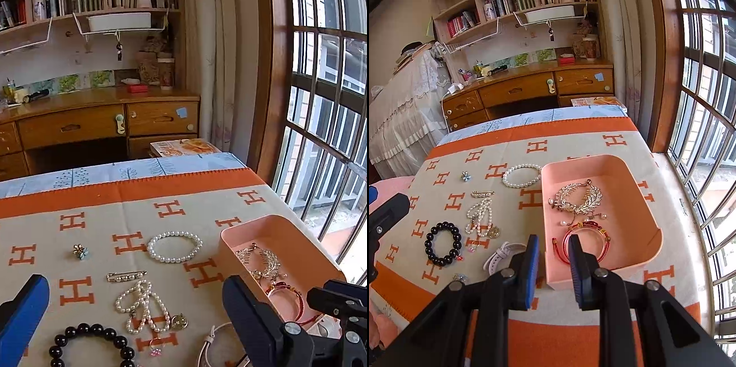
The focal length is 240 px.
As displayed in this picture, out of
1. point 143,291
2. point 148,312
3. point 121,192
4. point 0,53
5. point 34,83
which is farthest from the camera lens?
point 34,83

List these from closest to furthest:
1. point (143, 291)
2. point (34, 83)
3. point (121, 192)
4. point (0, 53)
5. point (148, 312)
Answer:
point (148, 312) → point (143, 291) → point (121, 192) → point (0, 53) → point (34, 83)

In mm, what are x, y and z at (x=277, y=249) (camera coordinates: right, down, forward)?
(155, 99, 355)

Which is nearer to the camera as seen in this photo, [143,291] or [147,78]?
[143,291]

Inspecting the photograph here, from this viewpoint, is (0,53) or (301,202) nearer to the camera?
(0,53)

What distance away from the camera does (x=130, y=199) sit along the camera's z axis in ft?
1.453

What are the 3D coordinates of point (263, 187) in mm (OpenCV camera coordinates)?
(181, 5, 517)

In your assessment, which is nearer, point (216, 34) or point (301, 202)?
point (216, 34)

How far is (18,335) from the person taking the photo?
0.060 meters

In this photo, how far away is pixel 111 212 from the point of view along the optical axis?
40.5 centimetres

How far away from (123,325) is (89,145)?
958mm

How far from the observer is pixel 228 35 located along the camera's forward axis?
0.887 m

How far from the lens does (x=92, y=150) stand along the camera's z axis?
1062 mm

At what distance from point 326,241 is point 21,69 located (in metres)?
2.138

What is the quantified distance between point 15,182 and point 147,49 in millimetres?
1167

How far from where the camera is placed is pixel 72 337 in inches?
7.90

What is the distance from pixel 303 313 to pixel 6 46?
1730 millimetres

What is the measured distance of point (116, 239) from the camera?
349 mm

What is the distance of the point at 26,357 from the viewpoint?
167 millimetres

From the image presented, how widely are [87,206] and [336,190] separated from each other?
63.76 inches

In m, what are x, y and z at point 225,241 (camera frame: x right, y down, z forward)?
(0.056, 0.073, 0.300)

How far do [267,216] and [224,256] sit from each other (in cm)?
10.3

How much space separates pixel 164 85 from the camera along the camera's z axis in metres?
1.200
